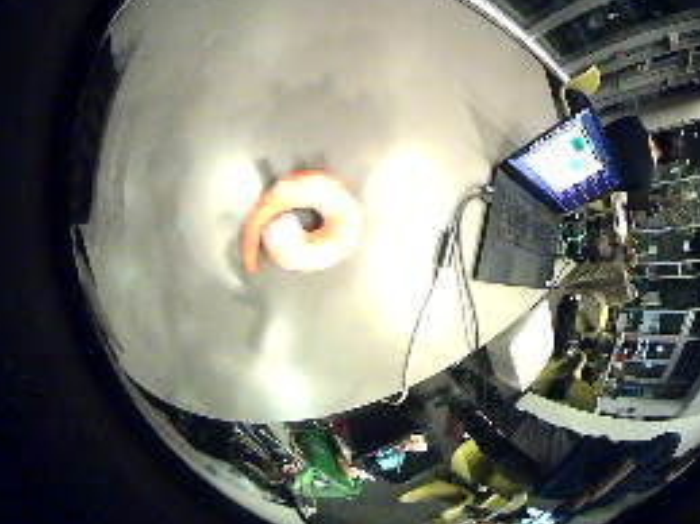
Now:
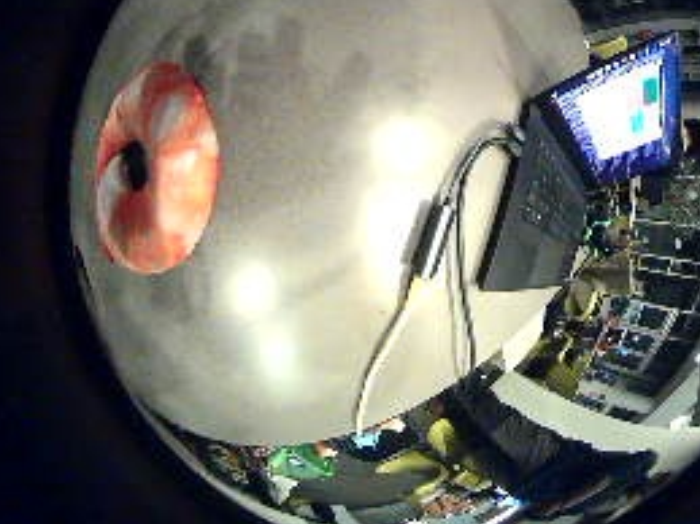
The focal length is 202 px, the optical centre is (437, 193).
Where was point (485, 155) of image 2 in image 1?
[470, 204]
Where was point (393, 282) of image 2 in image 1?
[428, 273]
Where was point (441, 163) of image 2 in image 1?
[445, 209]
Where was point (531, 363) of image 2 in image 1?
[547, 385]
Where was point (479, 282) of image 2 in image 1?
[474, 276]
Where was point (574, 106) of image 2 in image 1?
[527, 164]
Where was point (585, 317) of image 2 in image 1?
[597, 333]
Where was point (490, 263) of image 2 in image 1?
[478, 269]
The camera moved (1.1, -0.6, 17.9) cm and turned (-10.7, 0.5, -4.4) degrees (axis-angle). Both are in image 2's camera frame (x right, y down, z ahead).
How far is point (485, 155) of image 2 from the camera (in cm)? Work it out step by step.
Same point in image 1: (470, 204)
Lens distortion: small
With the camera's turn undone = (470, 204) rotated by (10.7, -0.5, 4.4) degrees = (469, 169)
Shift in x = 469 - 485 = -16 px
Pixels from centre = 469 - 437 = 32 px
Depth = (focal length * move right - pixels from centre * move ahead) / shift = (202 * 1.1 - 32 * 17.9) / (-16) = (222.2 - 572.8) / (-16) = -350.6 / (-16) = 21.9 cm
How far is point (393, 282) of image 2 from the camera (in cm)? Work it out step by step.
Same point in image 1: (428, 273)
Lens distortion: small
With the camera's turn undone = (428, 273) rotated by (10.7, -0.5, 4.4) degrees = (422, 231)
Shift in y = 231 - 282 = -51 px
Pixels from centre = 231 - 193 = 38 px
Depth = (focal length * move down - pixels from centre * move ahead) / shift = (202 * (-0.6) - 38 * 17.9) / (-51) = (-121.2 - 680.2) / (-51) = -801.4 / (-51) = 15.7 cm
